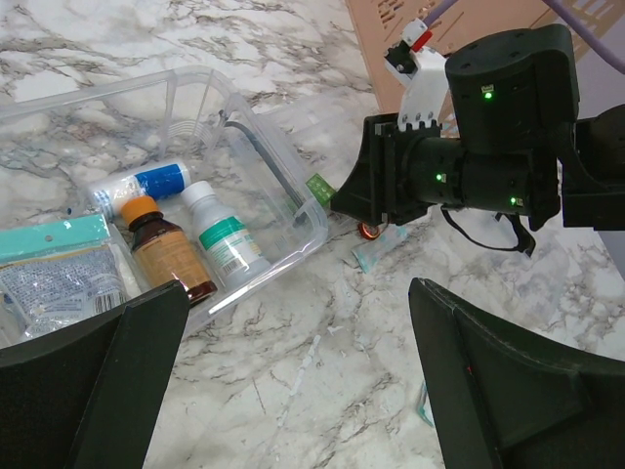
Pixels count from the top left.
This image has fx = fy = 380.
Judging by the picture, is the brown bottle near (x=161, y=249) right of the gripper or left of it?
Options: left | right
left
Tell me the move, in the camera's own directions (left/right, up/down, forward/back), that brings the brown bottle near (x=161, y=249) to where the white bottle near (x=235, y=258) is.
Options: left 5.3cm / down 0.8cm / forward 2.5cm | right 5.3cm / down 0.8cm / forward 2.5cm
right 5.3cm / down 0.8cm / forward 2.5cm
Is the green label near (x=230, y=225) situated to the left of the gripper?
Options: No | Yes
Yes
